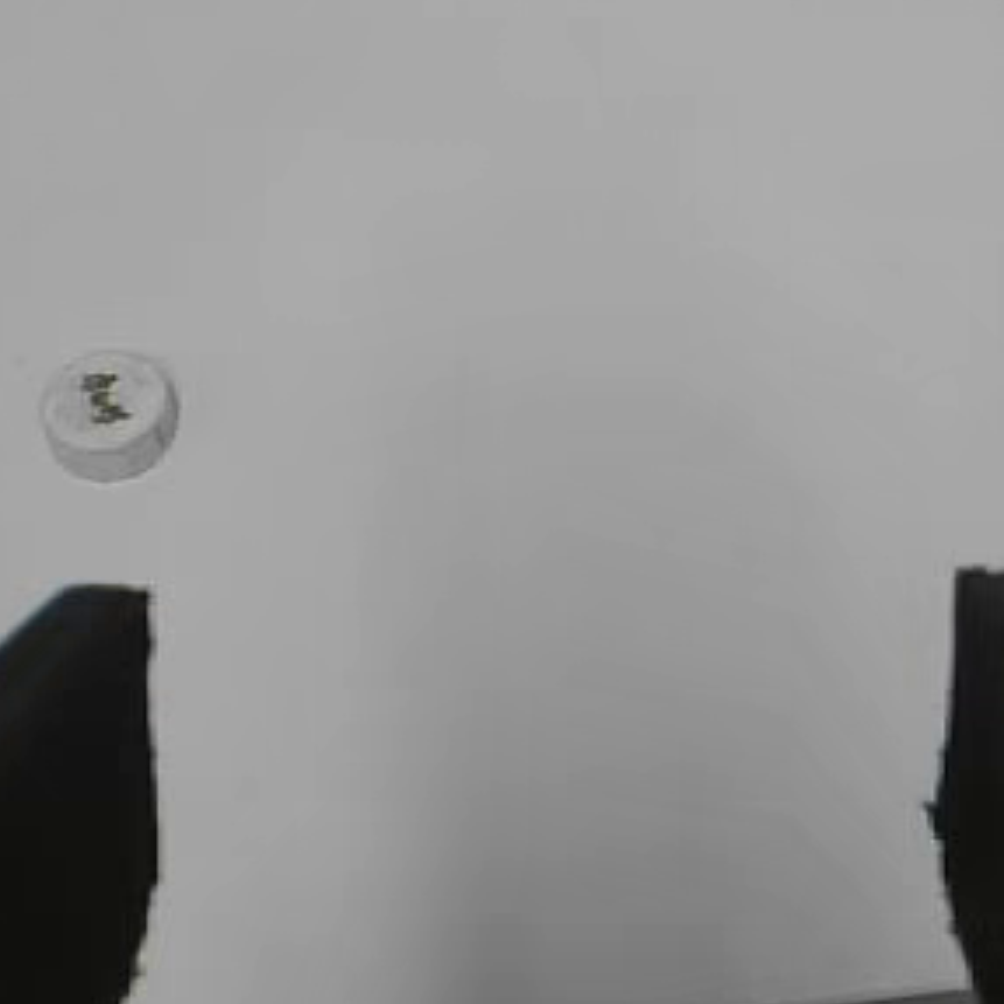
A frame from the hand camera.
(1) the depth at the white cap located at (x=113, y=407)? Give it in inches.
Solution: 15.6
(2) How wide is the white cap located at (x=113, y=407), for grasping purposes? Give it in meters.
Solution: 0.030
